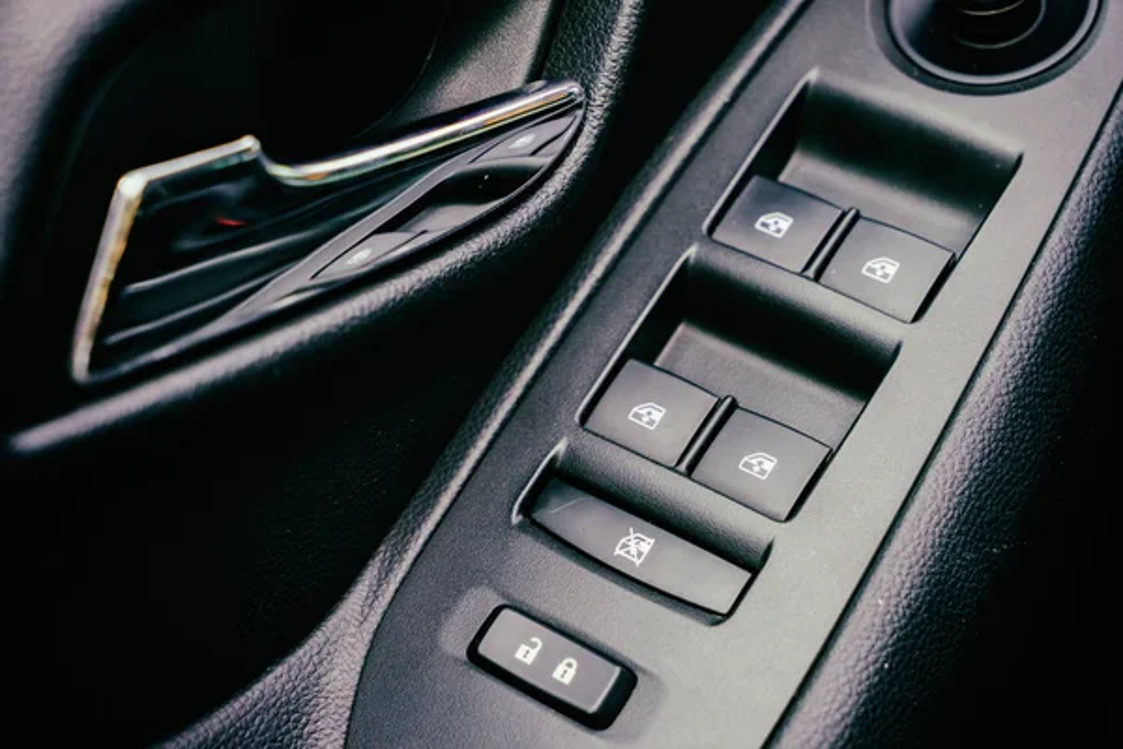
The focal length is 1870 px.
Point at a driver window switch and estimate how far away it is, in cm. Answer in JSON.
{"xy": [760, 465], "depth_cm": 37.3}
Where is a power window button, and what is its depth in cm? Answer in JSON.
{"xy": [650, 412], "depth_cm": 38.3}
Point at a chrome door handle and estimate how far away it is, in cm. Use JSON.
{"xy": [257, 223], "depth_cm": 35.0}
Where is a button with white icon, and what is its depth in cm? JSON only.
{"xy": [639, 549], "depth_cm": 37.3}
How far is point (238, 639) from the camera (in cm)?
37.2
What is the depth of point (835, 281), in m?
0.39
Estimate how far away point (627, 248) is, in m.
0.41
